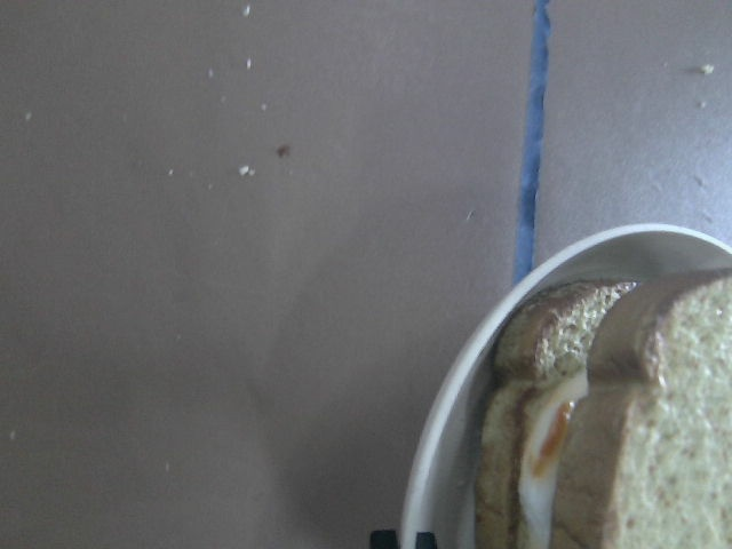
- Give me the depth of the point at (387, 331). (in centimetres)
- 20.6 cm
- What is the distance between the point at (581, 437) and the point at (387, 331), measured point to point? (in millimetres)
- 86 mm
